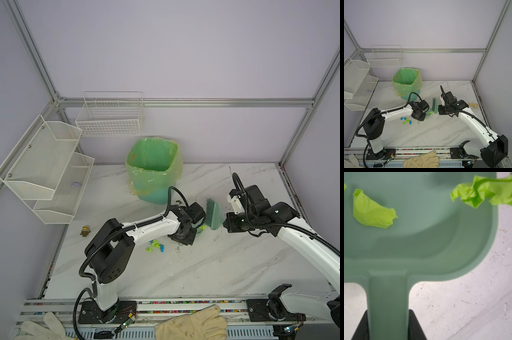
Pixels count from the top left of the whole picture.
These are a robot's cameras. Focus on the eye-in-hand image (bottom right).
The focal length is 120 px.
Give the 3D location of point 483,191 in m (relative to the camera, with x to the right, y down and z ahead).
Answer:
(0.031, -0.036, 0.084)

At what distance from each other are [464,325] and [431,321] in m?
0.041

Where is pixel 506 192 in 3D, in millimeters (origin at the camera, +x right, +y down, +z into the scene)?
(41, -33, 82)

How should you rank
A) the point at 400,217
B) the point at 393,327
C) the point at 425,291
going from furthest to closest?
the point at 425,291 > the point at 400,217 > the point at 393,327

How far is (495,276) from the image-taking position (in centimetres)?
16.5

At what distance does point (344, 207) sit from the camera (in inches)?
3.31

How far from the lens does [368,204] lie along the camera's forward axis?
0.082 meters

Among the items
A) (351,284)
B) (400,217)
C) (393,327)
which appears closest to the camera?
(393,327)

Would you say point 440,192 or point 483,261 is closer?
point 440,192

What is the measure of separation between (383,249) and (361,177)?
5.7 centimetres

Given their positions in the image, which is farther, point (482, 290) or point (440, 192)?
point (482, 290)

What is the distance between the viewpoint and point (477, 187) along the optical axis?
0.274 feet

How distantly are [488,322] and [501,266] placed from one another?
0.068 metres

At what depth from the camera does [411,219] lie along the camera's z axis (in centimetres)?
10.2

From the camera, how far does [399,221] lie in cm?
9.9

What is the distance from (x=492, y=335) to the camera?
0.192 metres

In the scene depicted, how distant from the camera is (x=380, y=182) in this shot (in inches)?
3.51

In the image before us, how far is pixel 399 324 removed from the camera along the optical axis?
7.5 centimetres

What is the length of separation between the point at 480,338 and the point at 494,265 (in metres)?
0.092

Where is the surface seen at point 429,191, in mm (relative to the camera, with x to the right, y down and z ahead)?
(0, -48, 102)

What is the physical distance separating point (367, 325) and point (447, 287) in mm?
97

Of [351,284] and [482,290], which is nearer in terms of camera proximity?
[351,284]
